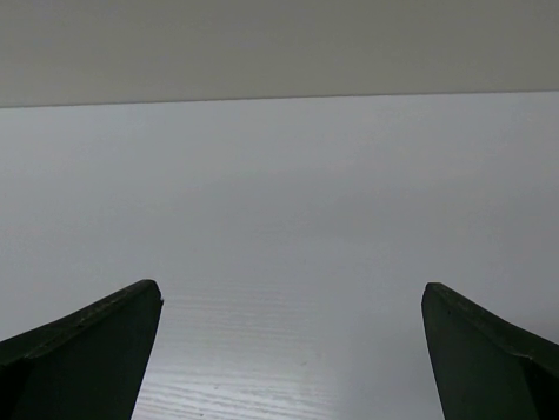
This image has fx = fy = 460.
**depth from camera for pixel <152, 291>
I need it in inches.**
I'd estimate 5.8 in.

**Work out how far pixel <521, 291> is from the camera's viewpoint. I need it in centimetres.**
Close to 33.6 cm.

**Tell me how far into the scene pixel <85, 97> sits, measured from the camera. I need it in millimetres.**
481 mm.

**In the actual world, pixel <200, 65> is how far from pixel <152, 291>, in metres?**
Roughly 0.302 m in a straight line.

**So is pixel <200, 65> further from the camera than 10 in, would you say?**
Yes.

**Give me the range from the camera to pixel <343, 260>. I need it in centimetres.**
Depth: 37.8 cm.

